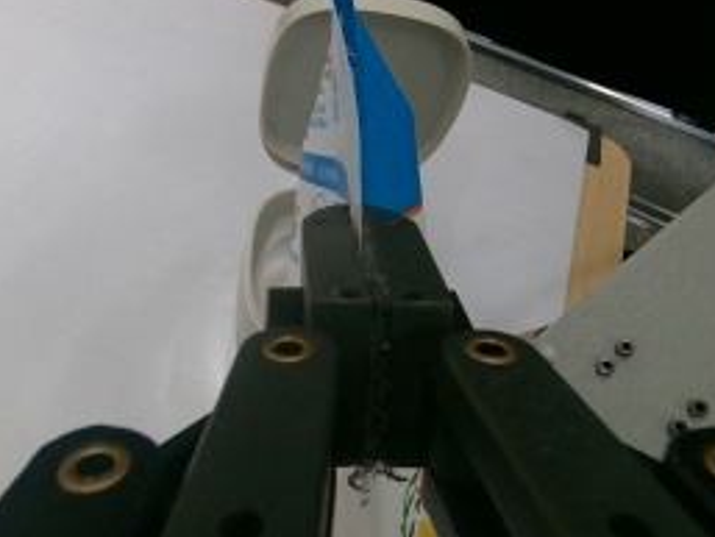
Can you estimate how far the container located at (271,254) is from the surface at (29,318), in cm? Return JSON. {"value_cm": 14}
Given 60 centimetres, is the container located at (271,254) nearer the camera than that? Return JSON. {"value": true}
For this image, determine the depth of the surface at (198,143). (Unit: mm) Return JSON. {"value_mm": 383}
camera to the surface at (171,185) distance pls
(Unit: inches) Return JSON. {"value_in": 14}
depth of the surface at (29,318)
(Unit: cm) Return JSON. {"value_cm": 30}
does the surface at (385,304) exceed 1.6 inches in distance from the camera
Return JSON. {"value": true}
